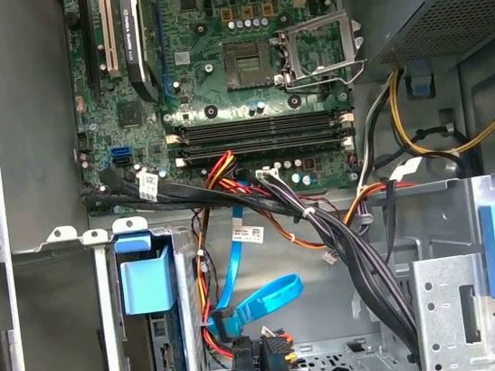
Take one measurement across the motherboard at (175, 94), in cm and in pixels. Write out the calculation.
Real size: about 24.6 cm
Edge pixels: (74, 94), (350, 94)
Apparent size = 350 - 74 = 276 px
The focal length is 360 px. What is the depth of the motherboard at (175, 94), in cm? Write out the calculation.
Distance = focal length * real size / apparent size = 360 * 24.6 / 276 = 32.1 cm
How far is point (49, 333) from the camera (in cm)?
23.6
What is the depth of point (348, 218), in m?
0.30
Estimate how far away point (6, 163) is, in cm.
21.4
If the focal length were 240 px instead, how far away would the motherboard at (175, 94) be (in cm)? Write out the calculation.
Distance = focal length * real size / apparent size = 240 * 24.6 / 276 = 21.4 cm
